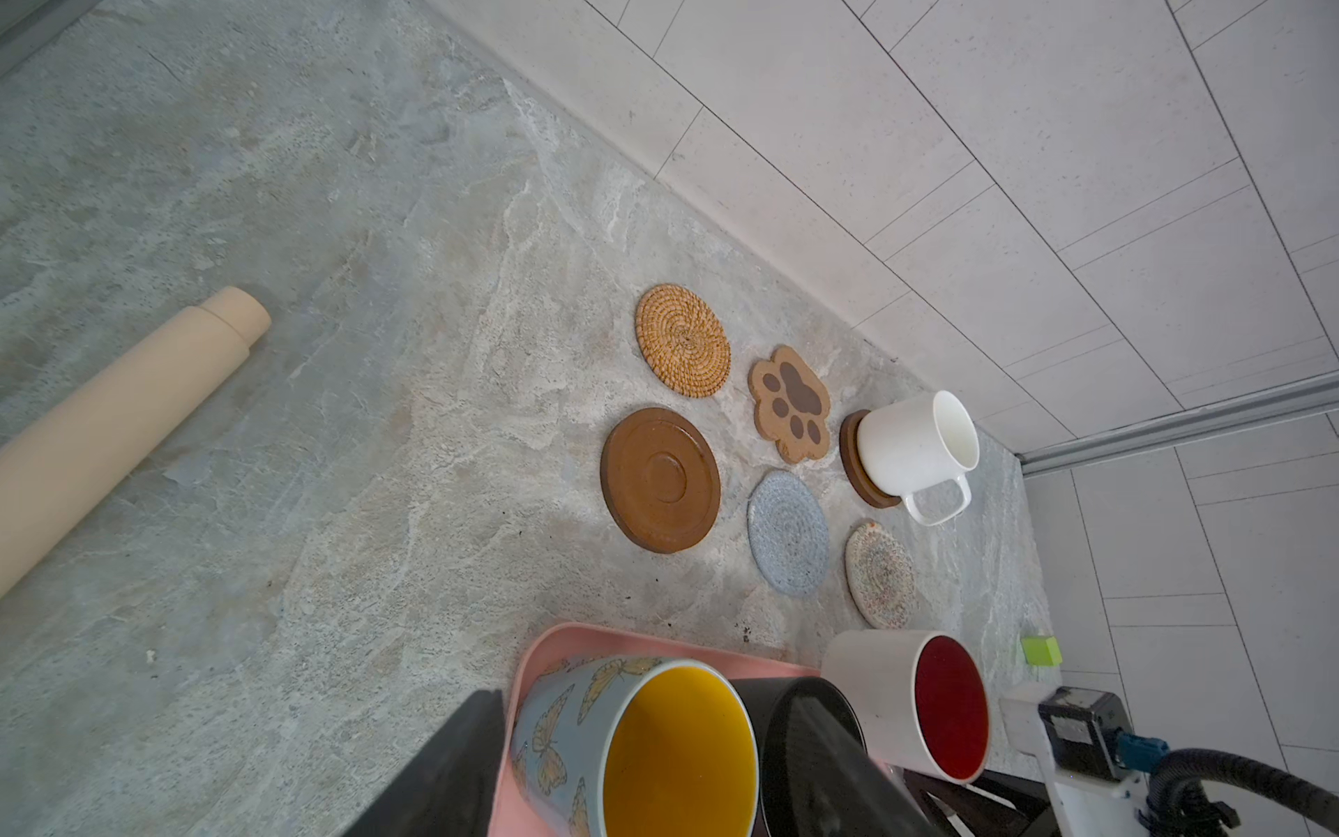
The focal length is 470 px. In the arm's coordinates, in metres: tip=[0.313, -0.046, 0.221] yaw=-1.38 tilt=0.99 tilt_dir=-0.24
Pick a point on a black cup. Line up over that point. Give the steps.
Black cup: pixel (769, 695)
Spot straight below the gripper: (434, 682)
Error right in the picture ~ 0.157 m
Error up in the picture ~ -0.009 m
Picture right, in the arm's axes = (cos(yaw), sin(yaw)) = (cos(-1.38), sin(-1.38)) = (0.190, -0.982)
Picture up, in the arm's axes = (-sin(yaw), cos(yaw)) = (0.982, 0.190)
Move = error right * picture right + error up * picture up = 0.157 * (0.190, -0.982) + (-0.009) * (0.982, 0.190) = (0.021, -0.156) m
Target = tip + move = (0.313, -0.046) + (0.021, -0.156) = (0.334, -0.202) m
Distance to move = sqrt(0.021**2 + (-0.156)**2) = 0.157 m
Already lined up (within 0.02 m)? 0.157 >= 0.02, so no
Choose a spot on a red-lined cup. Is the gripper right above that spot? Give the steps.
Red-lined cup: pixel (909, 675)
Spot straight below the gripper: (434, 682)
Error right in the picture ~ 0.271 m
Error up in the picture ~ -0.003 m
Picture right, in the arm's axes = (cos(yaw), sin(yaw)) = (cos(-1.38), sin(-1.38)) = (0.190, -0.982)
Picture up, in the arm's axes = (-sin(yaw), cos(yaw)) = (0.982, 0.190)
Move = error right * picture right + error up * picture up = 0.271 * (0.190, -0.982) + (-0.003) * (0.982, 0.190) = (0.049, -0.267) m
Target = tip + move = (0.313, -0.046) + (0.049, -0.267) = (0.362, -0.313) m
Distance to move = sqrt(0.049**2 + (-0.267)**2) = 0.271 m
Lined up (within 0.02 m)? 0.271 >= 0.02, so no
